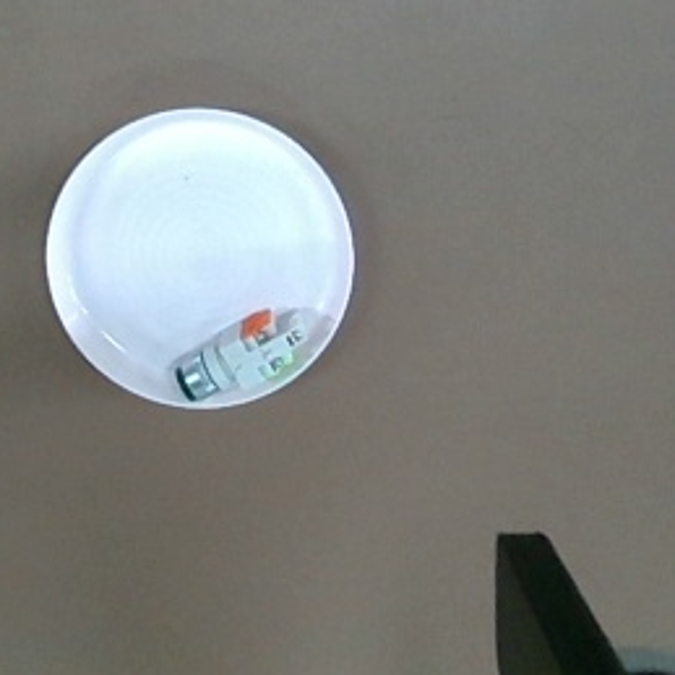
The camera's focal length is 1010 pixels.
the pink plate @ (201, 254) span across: 19 centimeters
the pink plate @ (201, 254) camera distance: 62 centimeters
